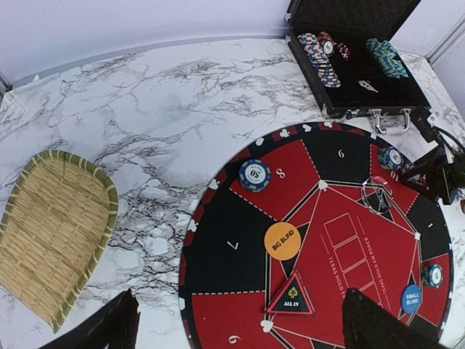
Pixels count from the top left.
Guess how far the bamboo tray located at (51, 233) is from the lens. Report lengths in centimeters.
25.4 centimeters
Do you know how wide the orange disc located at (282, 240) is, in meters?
0.049 meters
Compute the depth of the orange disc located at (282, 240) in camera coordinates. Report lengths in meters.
0.301 meters
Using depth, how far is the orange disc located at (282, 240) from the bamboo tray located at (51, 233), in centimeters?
30.5 centimeters
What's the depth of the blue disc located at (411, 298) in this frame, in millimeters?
290 millimeters
